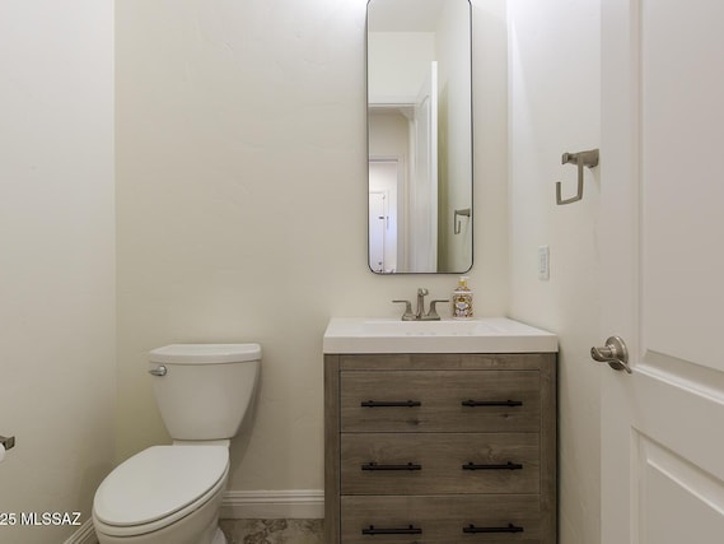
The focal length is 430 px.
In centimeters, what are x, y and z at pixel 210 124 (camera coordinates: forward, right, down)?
(188, -65, -64)

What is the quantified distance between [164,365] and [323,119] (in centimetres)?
119

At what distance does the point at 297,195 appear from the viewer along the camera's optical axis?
1.88m

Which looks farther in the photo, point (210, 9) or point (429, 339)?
point (210, 9)

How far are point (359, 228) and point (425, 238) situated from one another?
11.6 inches

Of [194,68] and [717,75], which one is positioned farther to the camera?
[194,68]

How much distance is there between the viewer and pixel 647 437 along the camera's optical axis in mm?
739

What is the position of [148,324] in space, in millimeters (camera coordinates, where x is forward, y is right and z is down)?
(1893, -923, 225)

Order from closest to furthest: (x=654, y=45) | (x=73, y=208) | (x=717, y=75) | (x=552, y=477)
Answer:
(x=717, y=75), (x=654, y=45), (x=552, y=477), (x=73, y=208)

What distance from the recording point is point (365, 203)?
1884 mm

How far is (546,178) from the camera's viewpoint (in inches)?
58.3

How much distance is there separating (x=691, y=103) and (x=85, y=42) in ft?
6.51

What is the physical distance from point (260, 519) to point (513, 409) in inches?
47.7

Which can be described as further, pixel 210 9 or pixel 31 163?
pixel 210 9

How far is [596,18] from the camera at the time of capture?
114 cm

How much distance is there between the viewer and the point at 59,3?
154 centimetres

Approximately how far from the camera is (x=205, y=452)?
1.47 m

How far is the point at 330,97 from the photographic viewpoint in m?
1.88

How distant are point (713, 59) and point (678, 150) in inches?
5.0

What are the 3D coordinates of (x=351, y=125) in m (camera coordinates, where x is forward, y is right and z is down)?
(1.88, -0.04, -0.64)

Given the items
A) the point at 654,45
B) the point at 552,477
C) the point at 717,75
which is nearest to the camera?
the point at 717,75

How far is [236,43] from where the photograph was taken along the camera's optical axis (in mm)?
1872

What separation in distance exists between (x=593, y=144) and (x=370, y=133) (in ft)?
3.14
